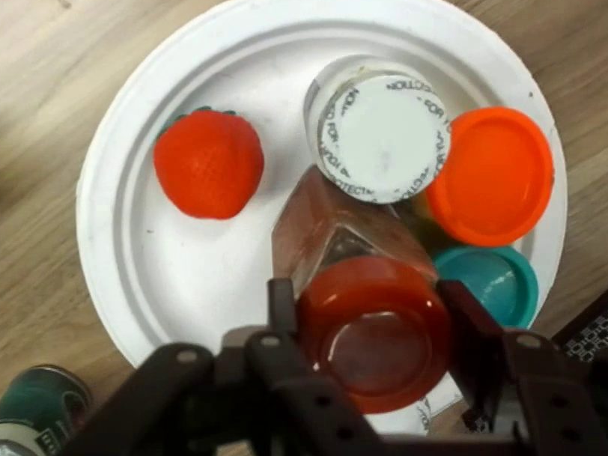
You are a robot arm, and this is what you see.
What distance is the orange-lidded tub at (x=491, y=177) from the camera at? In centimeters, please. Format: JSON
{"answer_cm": 20.5}
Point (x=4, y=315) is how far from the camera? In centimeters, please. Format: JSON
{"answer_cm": 26.9}
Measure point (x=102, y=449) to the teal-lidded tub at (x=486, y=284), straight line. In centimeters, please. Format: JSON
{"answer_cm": 17.5}
